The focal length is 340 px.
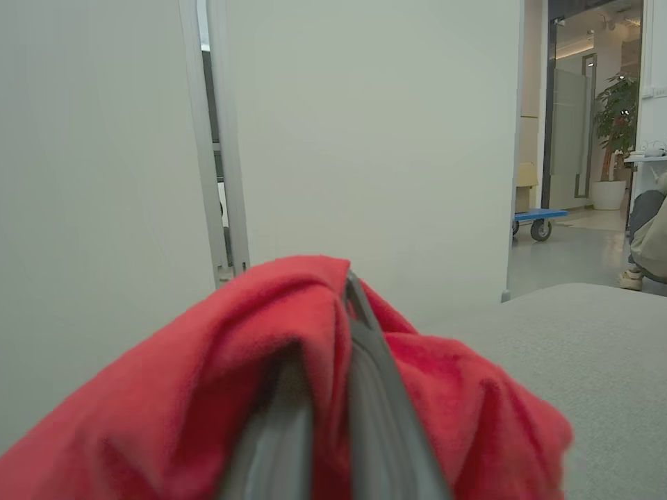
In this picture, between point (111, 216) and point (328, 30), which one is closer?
point (111, 216)

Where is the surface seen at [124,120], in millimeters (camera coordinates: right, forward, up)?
(-374, 585, 232)

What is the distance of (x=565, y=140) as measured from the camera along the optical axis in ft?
12.274

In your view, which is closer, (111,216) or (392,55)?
(111,216)

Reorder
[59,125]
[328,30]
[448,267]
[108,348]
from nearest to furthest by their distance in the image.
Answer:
[59,125] → [108,348] → [328,30] → [448,267]

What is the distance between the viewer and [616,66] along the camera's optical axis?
362.9 cm

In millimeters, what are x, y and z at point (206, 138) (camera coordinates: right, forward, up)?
(-255, 667, 223)

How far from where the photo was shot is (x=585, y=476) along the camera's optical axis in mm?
324

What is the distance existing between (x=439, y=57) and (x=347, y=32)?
0.973ft

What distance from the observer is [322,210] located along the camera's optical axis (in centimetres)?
82.4

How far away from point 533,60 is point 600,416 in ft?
13.594

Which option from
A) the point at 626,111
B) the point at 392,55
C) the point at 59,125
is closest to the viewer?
the point at 59,125

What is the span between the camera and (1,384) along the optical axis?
547mm

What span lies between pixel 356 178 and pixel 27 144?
0.652 meters

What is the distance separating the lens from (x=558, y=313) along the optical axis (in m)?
0.694

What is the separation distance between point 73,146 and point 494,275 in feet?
4.000

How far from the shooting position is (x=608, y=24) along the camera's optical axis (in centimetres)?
356.3

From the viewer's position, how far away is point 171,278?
673 mm

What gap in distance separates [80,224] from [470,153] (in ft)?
3.317

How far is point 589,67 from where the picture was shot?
12.163 ft

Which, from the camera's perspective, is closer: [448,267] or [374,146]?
[374,146]

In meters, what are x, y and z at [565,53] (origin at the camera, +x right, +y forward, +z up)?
(2.436, 3.569, 2.066)

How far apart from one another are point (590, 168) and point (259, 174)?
4.471 metres
